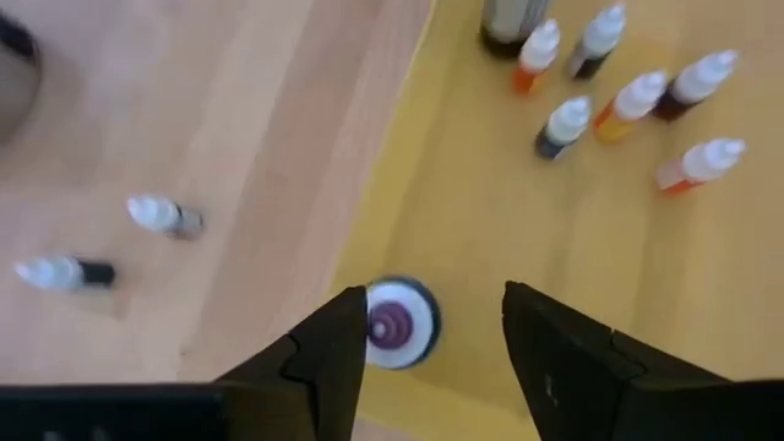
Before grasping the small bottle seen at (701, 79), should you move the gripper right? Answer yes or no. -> yes
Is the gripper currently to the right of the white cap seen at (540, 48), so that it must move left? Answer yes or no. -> no
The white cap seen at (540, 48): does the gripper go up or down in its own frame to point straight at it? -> up
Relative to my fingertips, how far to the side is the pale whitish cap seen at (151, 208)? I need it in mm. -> left by 138 mm
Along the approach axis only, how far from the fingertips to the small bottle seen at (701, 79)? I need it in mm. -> 113 mm
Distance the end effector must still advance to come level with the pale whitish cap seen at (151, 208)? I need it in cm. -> 9.8 cm
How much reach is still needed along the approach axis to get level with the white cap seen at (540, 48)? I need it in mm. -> 127 mm
